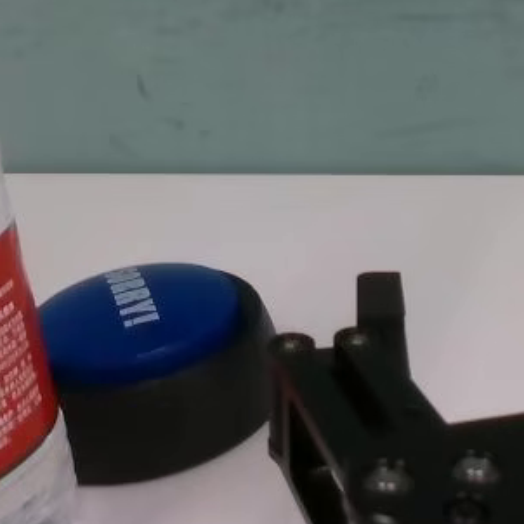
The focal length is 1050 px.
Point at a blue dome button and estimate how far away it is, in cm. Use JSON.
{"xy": [144, 351], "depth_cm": 29.9}
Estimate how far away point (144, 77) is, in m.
0.54
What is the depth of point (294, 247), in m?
0.45
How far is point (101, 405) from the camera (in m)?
0.29
